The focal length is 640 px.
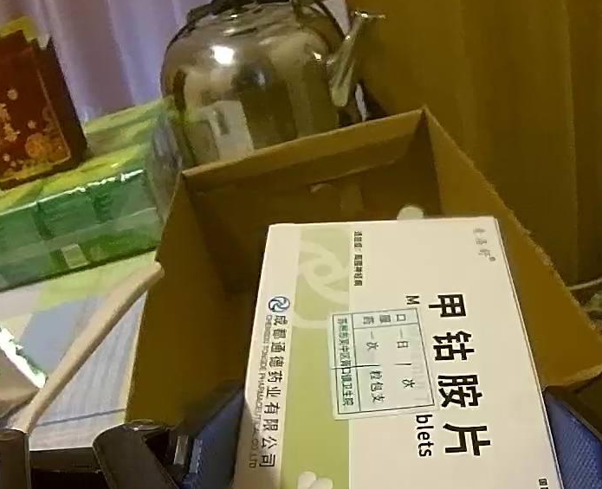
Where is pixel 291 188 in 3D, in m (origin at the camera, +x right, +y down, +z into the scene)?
(-0.008, -0.046, 0.535)

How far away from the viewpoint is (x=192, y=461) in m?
0.107

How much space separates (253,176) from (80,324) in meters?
0.238

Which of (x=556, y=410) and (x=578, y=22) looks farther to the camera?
(x=578, y=22)

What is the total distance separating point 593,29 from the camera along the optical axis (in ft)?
2.666

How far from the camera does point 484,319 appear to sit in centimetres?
14.6

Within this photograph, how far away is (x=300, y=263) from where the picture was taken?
0.556 feet

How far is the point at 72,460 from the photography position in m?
0.088

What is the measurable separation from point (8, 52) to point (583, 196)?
0.831 meters

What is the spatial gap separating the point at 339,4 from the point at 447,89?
0.614ft

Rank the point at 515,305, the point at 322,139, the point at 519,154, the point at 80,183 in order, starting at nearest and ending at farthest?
the point at 515,305
the point at 322,139
the point at 80,183
the point at 519,154

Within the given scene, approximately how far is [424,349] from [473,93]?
774 mm

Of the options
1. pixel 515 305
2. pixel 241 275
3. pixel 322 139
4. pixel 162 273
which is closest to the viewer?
pixel 515 305

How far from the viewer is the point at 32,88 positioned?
65.3cm

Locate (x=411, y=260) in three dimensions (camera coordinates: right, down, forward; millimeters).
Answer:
(28, 4, 165)

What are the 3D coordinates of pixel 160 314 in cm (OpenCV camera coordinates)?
(-8.4, 4.1, 38.0)

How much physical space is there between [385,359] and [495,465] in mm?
35

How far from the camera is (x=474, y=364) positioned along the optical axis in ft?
0.446

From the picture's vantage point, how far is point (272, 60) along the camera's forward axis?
680 mm

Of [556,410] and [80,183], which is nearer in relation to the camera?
[556,410]

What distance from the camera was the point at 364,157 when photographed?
1.726 feet

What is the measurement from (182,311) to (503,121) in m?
0.616

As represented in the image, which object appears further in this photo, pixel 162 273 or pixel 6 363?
pixel 6 363
